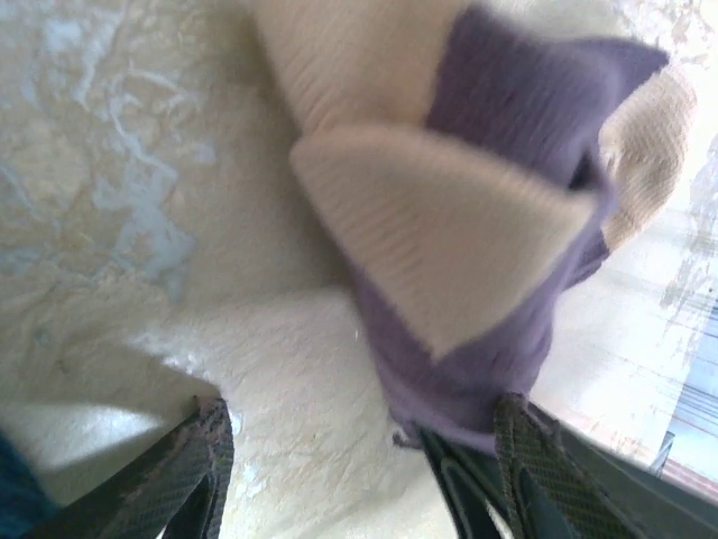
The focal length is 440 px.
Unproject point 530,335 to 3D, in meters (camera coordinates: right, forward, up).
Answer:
(0.036, 0.090, -0.014)

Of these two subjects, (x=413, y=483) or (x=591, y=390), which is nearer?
(x=413, y=483)

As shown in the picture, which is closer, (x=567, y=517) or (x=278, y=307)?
(x=567, y=517)

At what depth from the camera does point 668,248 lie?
288 millimetres

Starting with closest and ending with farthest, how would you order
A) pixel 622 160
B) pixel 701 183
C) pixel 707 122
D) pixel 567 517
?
pixel 567 517 → pixel 622 160 → pixel 707 122 → pixel 701 183

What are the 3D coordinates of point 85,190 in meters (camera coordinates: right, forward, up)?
(-0.042, 0.067, 0.012)

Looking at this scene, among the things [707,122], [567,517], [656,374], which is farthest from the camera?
[656,374]

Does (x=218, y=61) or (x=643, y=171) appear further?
(x=643, y=171)

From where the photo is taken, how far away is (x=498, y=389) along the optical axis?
95 mm

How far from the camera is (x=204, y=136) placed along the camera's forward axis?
7.7cm

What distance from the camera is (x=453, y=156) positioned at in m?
0.071

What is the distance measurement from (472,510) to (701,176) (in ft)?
0.965

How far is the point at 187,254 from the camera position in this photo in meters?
0.081

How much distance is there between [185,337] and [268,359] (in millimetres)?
21

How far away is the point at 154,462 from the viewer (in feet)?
0.221

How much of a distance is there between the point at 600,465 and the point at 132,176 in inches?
3.35

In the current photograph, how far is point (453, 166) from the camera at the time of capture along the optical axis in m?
0.071

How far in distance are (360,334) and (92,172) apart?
74 millimetres

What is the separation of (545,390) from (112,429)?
199 millimetres

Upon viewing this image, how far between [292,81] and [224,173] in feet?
0.068

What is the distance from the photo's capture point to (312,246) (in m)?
0.099

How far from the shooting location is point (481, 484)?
0.108 metres

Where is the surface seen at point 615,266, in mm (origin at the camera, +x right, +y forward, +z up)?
(140, 232, 0)
